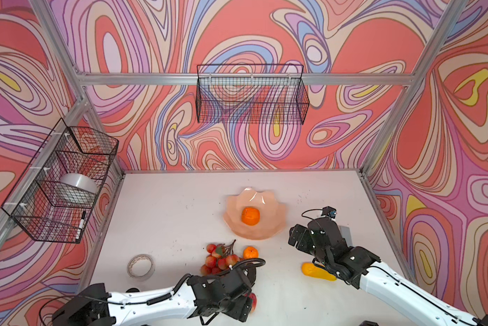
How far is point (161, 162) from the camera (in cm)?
124.1
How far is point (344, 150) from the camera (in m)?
1.208
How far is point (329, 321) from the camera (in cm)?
81.4
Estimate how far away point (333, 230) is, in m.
0.606
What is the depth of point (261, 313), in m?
0.837
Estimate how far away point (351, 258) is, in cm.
57.4
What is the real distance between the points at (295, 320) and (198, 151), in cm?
80.0
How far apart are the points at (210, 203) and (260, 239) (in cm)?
28.9
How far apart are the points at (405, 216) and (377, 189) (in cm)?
23.3
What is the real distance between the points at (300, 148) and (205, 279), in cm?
80.6
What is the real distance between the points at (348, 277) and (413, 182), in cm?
60.8
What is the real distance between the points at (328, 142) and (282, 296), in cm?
71.6
